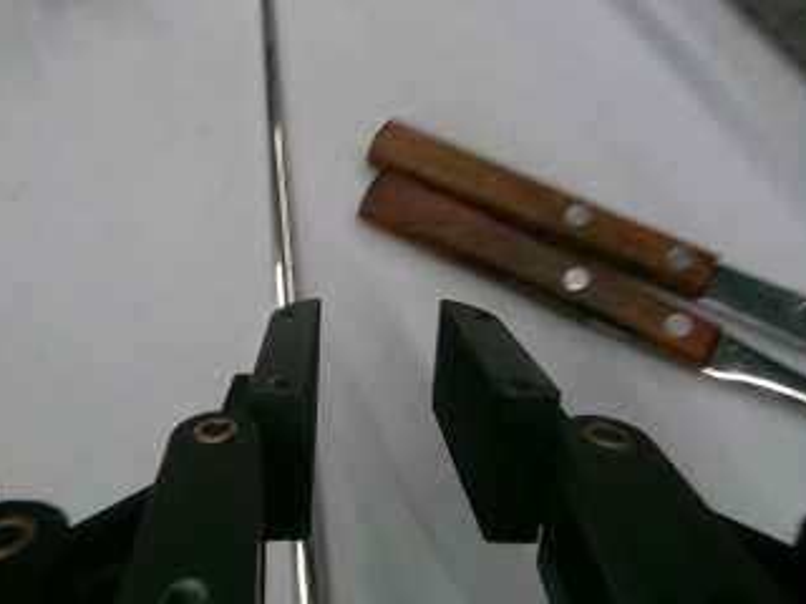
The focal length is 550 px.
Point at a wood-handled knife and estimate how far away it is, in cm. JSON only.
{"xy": [537, 207], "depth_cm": 14.8}
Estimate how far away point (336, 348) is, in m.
0.151
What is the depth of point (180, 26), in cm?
19.5
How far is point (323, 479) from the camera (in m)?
0.141
